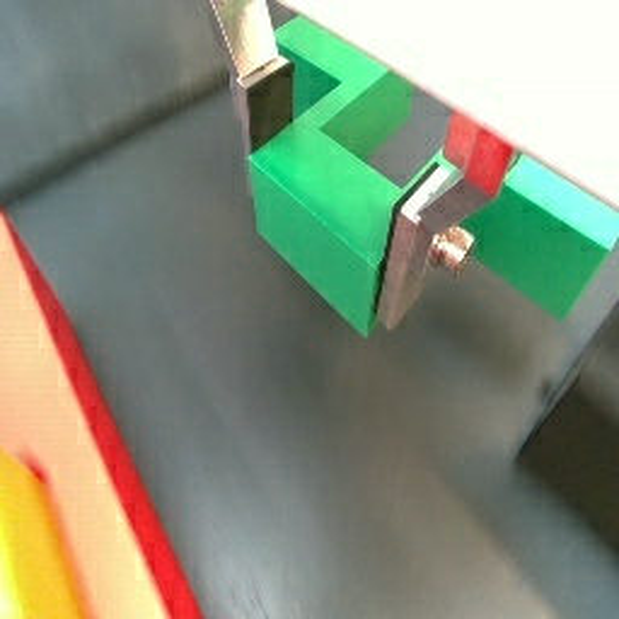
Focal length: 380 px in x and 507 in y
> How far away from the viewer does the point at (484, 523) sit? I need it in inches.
Roughly 5.6 inches from the viewpoint.
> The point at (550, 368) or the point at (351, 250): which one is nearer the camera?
Going with the point at (351, 250).
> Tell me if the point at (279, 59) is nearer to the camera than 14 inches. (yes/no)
Yes.
